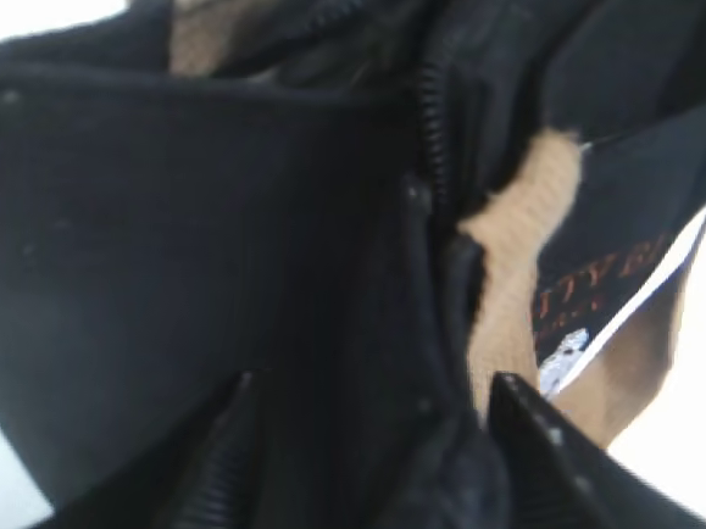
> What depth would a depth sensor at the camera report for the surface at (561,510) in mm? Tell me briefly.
Its depth is about 80 millimetres.
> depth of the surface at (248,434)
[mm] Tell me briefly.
The surface at (248,434) sits about 105 millimetres away.
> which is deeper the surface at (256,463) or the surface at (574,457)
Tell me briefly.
The surface at (256,463).
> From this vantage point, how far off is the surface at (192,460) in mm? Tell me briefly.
That's 84 millimetres.
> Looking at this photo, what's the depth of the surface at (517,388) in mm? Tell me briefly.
It's about 108 millimetres away.
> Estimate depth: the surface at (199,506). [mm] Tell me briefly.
Estimated at 81 millimetres.
